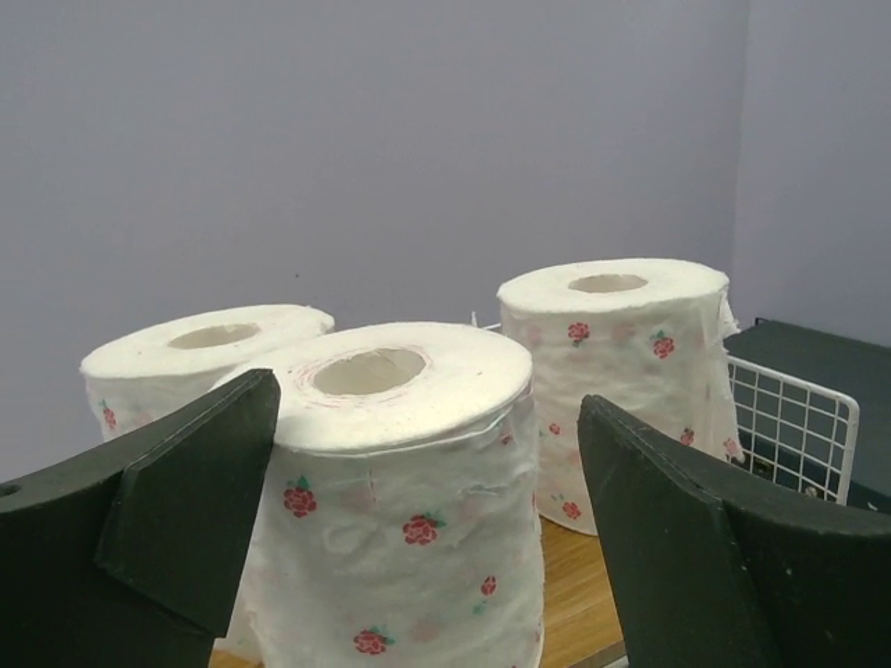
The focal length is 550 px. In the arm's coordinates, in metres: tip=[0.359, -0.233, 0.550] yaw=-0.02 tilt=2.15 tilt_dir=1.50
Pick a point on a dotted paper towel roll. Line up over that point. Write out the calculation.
Dotted paper towel roll: pixel (623, 330)
Spot straight below the gripper: (425, 409)
Offset right in the picture: about 0.078 m
Offset up in the picture: about 0.083 m
Picture right, in the arm's axes = (cos(yaw), sin(yaw)) = (cos(-0.02), sin(-0.02)) = (1.000, -0.020)
Picture up, in the arm's axes = (-sin(yaw), cos(yaw)) = (0.020, 1.000)
Move = offset right * picture right + offset up * picture up = 0.078 * (1.000, -0.020) + 0.083 * (0.020, 1.000) = (0.080, 0.081) m
Target = tip + move = (0.359, -0.233) + (0.080, 0.081) = (0.439, -0.152) m
Length of the move = sqrt(0.080^2 + 0.081^2) = 0.114 m
Lined up to begin with (within 0.02 m)? 0.114 >= 0.02, so no
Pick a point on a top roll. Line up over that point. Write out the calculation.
Top roll: pixel (156, 369)
Spot straight below the gripper: (425, 409)
Offset right in the picture: about -0.108 m
Offset up in the picture: about 0.060 m
Picture right, in the arm's axes = (cos(yaw), sin(yaw)) = (cos(-0.02), sin(-0.02)) = (1.000, -0.020)
Picture up, in the arm's axes = (-sin(yaw), cos(yaw)) = (0.020, 1.000)
Move = offset right * picture right + offset up * picture up = -0.108 * (1.000, -0.020) + 0.060 * (0.020, 1.000) = (-0.107, 0.062) m
Target = tip + move = (0.359, -0.233) + (-0.107, 0.062) = (0.252, -0.171) m
Length of the move = sqrt((-0.107)^2 + 0.062^2) = 0.124 m
Lined up to begin with (within 0.02 m)? 0.124 >= 0.02, so no
